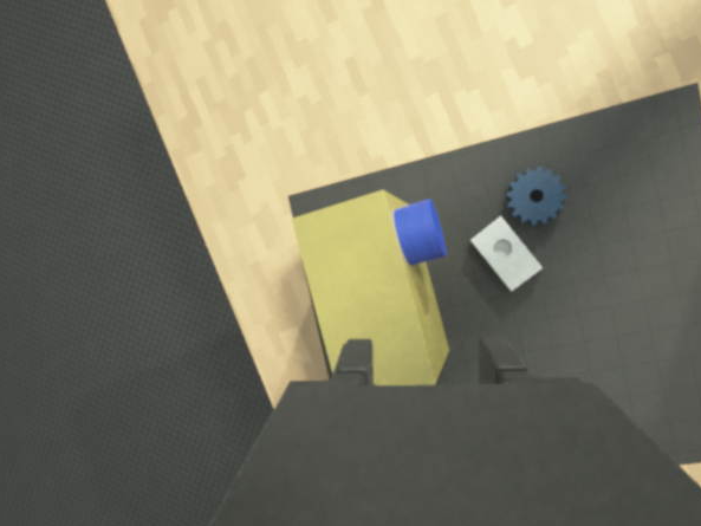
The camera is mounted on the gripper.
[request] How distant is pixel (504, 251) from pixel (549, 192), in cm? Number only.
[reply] 6.8
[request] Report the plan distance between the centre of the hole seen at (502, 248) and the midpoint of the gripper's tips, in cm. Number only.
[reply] 5.6
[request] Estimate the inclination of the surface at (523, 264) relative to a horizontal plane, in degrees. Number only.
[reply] 0
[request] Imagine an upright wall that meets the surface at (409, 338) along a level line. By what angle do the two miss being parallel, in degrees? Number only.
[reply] 90
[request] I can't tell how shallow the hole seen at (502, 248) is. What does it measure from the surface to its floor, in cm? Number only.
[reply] 0.6
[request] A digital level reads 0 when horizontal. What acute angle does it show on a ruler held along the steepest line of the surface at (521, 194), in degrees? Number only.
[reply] 0
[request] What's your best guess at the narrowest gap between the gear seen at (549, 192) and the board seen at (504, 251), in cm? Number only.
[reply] 1.0
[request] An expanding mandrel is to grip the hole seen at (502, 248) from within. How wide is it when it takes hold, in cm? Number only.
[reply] 1.8
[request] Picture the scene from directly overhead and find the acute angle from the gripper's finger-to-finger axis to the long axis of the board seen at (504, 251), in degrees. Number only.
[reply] 52
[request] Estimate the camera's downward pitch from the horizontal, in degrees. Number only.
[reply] 72
